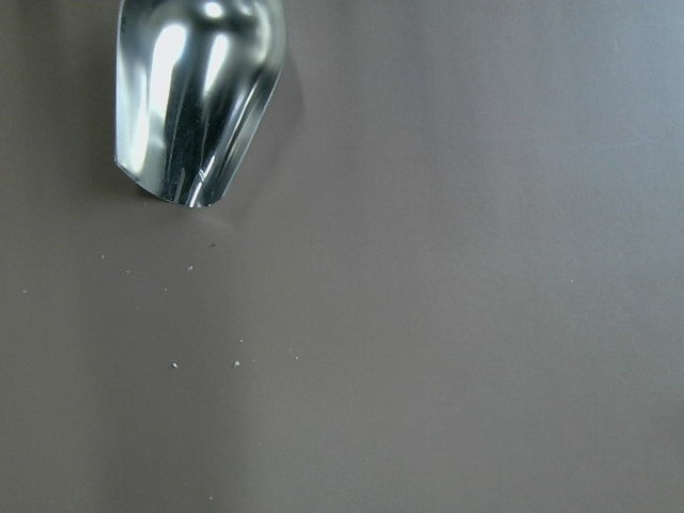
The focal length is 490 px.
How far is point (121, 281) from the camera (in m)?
0.316
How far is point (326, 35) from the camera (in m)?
0.318
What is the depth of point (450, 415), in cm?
31.9
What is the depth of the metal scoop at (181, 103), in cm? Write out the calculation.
True size ≈ 8.9 cm
Opposite edges: (114, 103), (268, 103)
Size in the image = 268 - 114 = 154 px
Depth = focal length · true size / size in the image = 490 · 8.9 / 154 = 28.3 cm
